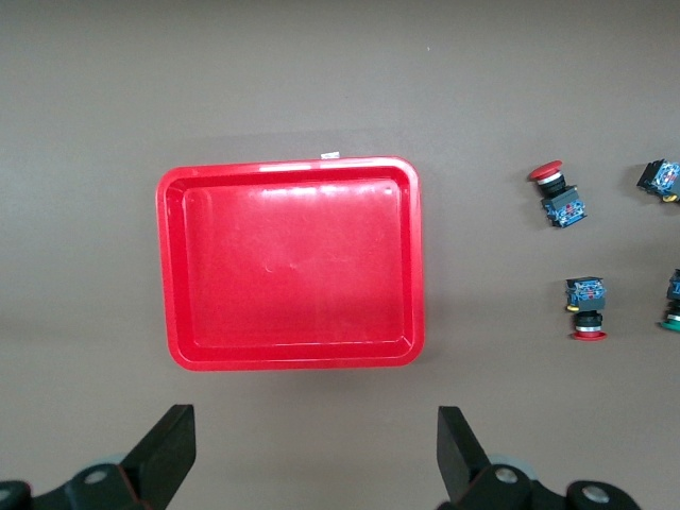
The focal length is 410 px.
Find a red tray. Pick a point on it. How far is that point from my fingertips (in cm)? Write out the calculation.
Where the fingertips would meet: at (317, 415), depth ≈ 16.4 cm
Red tray: at (291, 259), depth ≈ 54.2 cm
Forward = object depth - fingertip depth = 54.2 - 16.4 = 37.8 cm
Right of the fingertips ≈ -5.7 cm
Down from the fingertips ≈ -6.2 cm
Straight-line distance = √(forward² + right² + down²) = √(37.8² + (-5.7)² + (-6.2)²) = 38.7 cm
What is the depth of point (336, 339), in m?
0.549
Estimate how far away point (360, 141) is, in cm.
52.6
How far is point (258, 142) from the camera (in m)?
0.532
